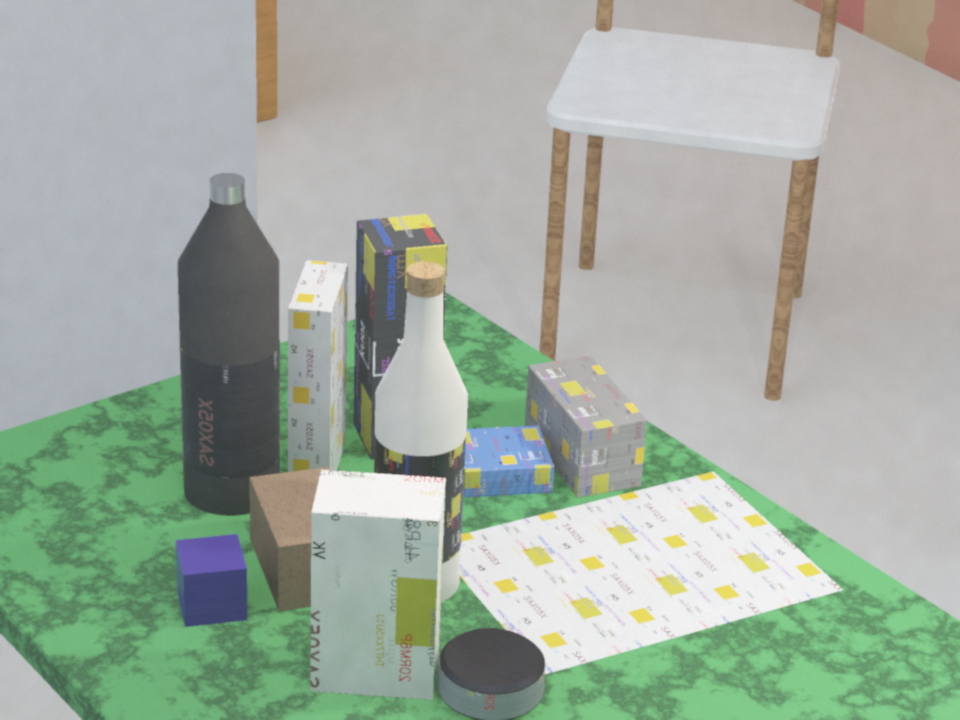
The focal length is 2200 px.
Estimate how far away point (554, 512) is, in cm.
200.3
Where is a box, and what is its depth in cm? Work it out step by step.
Position in the image: (317, 367)
Opposite edges: (315, 468), (318, 261)
Apparent size = √((318 − 315)² + (468 − 261)²) = 207 px
Physical size ≈ 18.8 cm
Distance = focal length × physical size ÷ apparent size = 2200 × 18.8 ÷ 207 = 199.8 cm
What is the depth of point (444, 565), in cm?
185.7
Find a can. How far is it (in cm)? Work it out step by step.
Position in the image: (491, 674)
Opposite edges: (439, 674), (544, 674)
Apparent size = 544 − 439 = 105 px
Physical size ≈ 8.3 cm
Distance = focal length × physical size ÷ apparent size = 2200 × 8.3 ÷ 105 = 173.9 cm
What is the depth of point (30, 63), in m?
3.064
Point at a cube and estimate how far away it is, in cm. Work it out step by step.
Position in the image: (211, 580)
Opposite edges: (207, 537), (216, 623)
Apparent size = √((216 − 207)² + (623 − 537)²) = 86 px
Physical size ≈ 7.2 cm
Distance = focal length × physical size ÷ apparent size = 2200 × 7.2 ÷ 86 = 184.2 cm
